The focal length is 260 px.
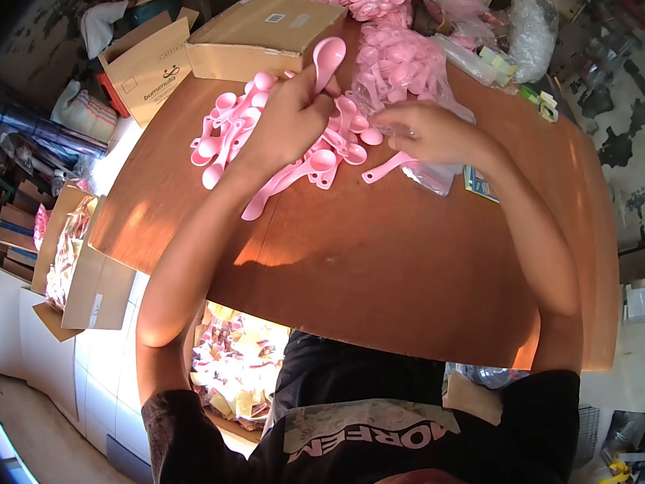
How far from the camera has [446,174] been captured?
368 mm

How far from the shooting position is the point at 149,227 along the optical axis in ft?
1.087

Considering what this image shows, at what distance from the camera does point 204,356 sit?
900mm

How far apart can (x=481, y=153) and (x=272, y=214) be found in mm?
265

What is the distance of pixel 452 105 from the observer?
16.62 inches

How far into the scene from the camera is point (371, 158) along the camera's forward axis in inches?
15.02

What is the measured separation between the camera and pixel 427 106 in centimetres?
24.6

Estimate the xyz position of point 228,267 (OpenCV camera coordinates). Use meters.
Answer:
(-0.122, 0.033, 0.322)

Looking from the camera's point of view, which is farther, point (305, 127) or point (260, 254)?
point (260, 254)

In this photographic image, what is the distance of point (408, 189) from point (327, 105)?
0.660ft

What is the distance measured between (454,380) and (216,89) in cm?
123.7

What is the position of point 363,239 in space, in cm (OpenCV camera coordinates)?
(5.4, -0.3, 34.0)

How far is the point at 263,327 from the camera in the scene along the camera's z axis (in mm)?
946

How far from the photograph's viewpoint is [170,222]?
33.4cm

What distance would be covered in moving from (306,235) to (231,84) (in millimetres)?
351

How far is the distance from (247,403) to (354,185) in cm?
91.4

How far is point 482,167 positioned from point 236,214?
24.6cm

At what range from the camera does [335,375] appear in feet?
1.408

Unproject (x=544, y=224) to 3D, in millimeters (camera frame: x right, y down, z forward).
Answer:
(228, -22, 197)
